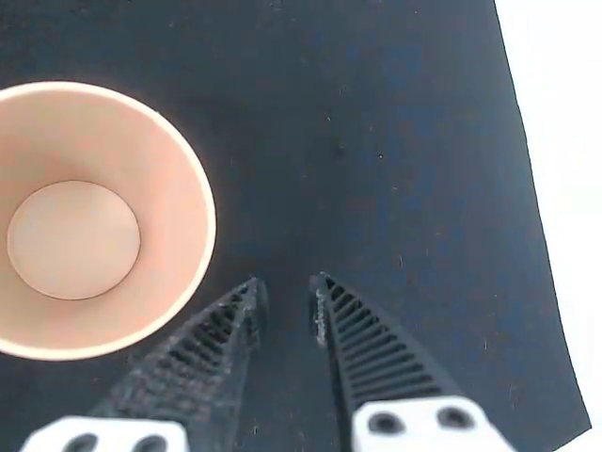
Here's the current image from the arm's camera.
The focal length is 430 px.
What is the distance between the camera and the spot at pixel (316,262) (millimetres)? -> Roughly 263 mm
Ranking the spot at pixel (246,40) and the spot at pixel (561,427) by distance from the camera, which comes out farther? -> The spot at pixel (561,427)
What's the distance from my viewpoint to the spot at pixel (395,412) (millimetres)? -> Roughly 78 mm
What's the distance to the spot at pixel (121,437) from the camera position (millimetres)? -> Roughly 74 mm
